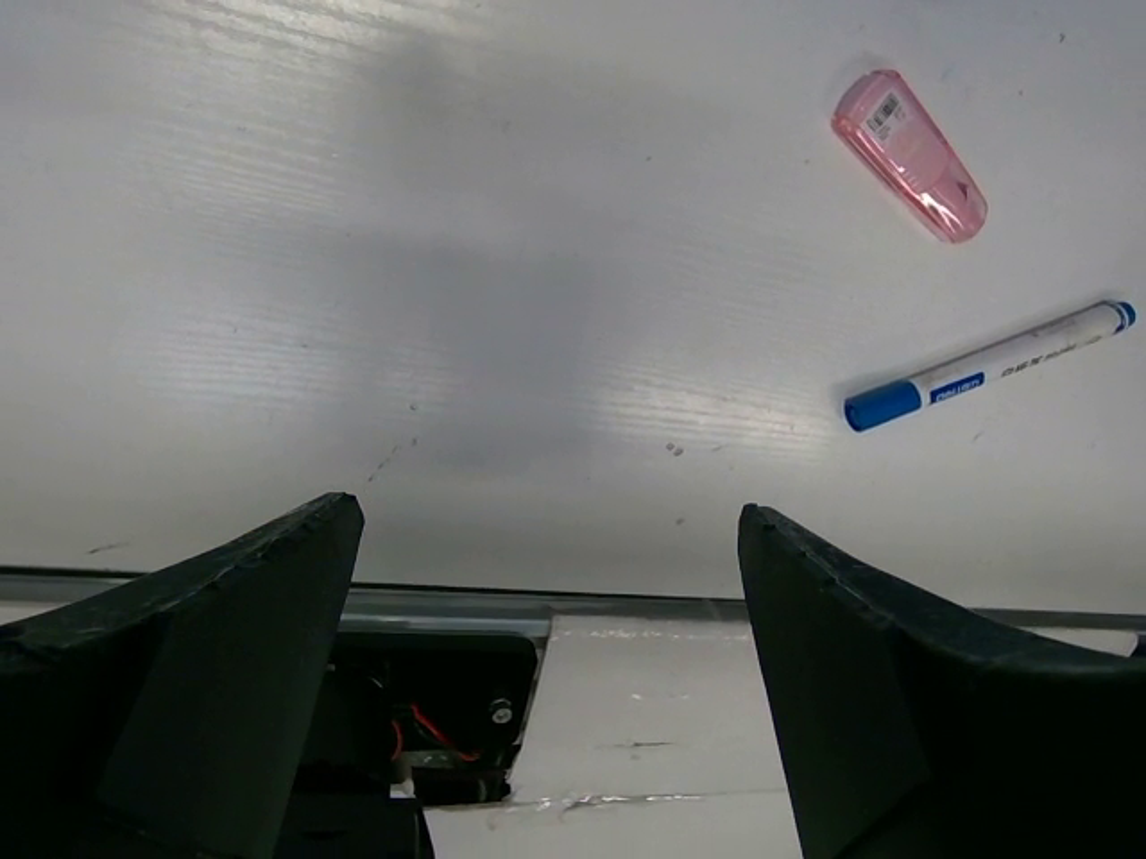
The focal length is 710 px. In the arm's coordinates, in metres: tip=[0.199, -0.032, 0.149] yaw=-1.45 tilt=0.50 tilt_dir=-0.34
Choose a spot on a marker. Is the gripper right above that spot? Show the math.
Marker: pixel (1103, 321)
Where the gripper would land: (475, 325)
Gap right in the image: about 0.292 m
Gap up in the image: about -0.012 m
Image right, in the arm's axes = (cos(yaw), sin(yaw)) = (cos(-1.45), sin(-1.45)) = (0.121, -0.993)
Image up, in the arm's axes = (-sin(yaw), cos(yaw)) = (0.993, 0.121)
Move = gap right * image right + gap up * image up = 0.292 * (0.121, -0.993) + (-0.012) * (0.993, 0.121) = (0.023, -0.291) m
Target = tip + move = (0.199, -0.032) + (0.023, -0.291) = (0.222, -0.323) m
Length of the move = sqrt(0.023^2 + (-0.291)^2) = 0.292 m
Lined up (within 0.02 m)? 0.292 >= 0.02, so no
